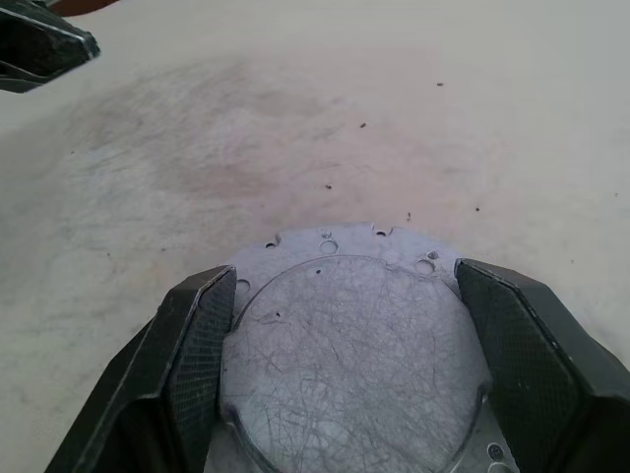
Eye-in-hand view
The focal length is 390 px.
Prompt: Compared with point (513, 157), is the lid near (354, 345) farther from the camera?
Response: nope

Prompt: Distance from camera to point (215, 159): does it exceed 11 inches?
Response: nope

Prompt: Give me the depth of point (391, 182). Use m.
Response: Close to 0.151 metres.

